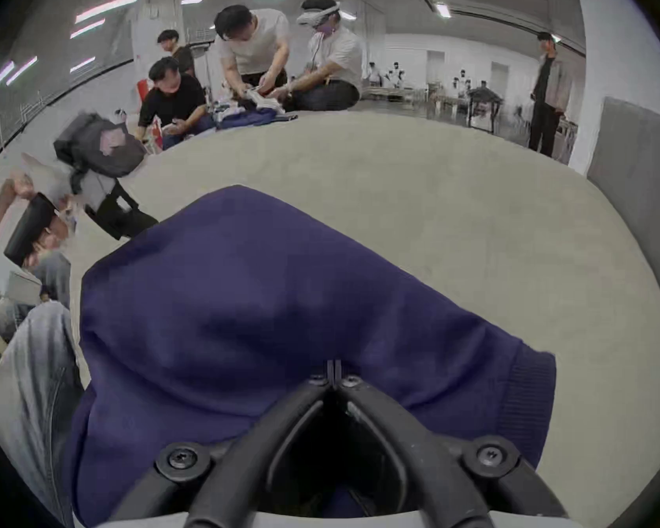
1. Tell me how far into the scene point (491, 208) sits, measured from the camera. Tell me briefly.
It's about 23.3 cm away.
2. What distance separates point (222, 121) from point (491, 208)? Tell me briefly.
123.0 cm or so.
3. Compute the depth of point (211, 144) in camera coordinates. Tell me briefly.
Roughly 65.8 cm from the viewpoint.
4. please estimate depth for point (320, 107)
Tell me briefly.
It's 100.8 cm away.
